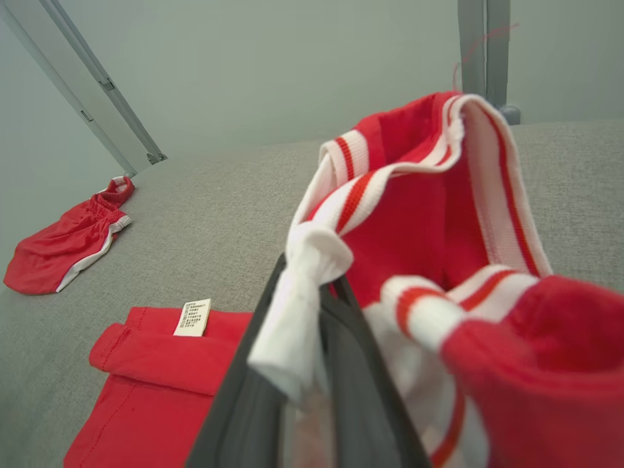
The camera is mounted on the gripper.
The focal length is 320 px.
**So is pixel (173, 425) further from the camera than 30 cm, would you say? Answer yes or no.**
No

**So is pixel (548, 185) further from the camera than 9.8 cm, would you say? Answer yes or no.**
Yes

**So is pixel (289, 186) further from the camera than 16 cm, would you say? Answer yes or no.**
Yes

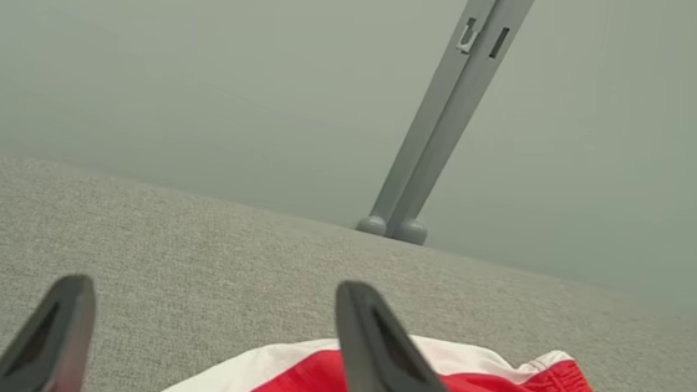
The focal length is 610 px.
**So is pixel (88, 82) further from the camera than 40 cm, would you say? Answer yes or no.**
Yes

**So is pixel (400, 295) further from the camera than 80 cm, would you say? Answer yes or no.**
No

**So is pixel (235, 8) further from the camera than 25 cm, would you say? Answer yes or no.**
Yes

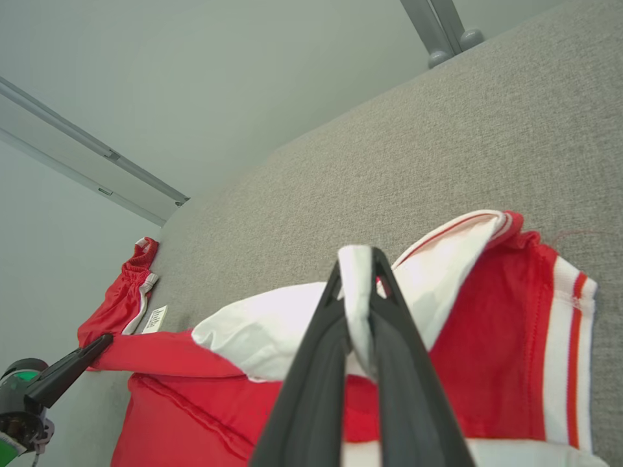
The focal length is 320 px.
**So is pixel (619, 120) further from the camera than 6 cm, would you say? Answer yes or no.**
Yes

**So is pixel (556, 325) further from the camera than 6 cm, would you say? Answer yes or no.**
Yes

**So is pixel (50, 215) further from the camera than 200 cm, would you say? Answer yes or no.**
No

